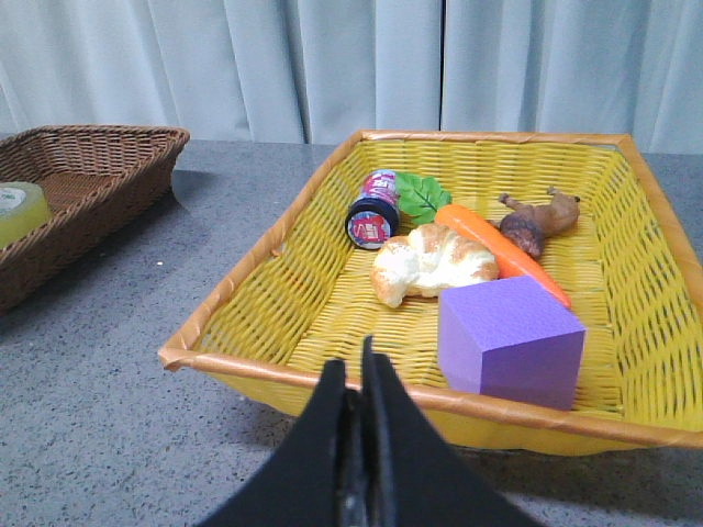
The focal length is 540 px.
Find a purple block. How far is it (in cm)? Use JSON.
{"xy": [509, 340], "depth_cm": 28.5}
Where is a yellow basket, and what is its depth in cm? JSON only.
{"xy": [297, 306], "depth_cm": 40.6}
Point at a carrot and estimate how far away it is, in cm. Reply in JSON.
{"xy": [459, 219], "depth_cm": 46.4}
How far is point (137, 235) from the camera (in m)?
0.576
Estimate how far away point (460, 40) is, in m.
0.664
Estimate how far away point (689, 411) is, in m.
0.270
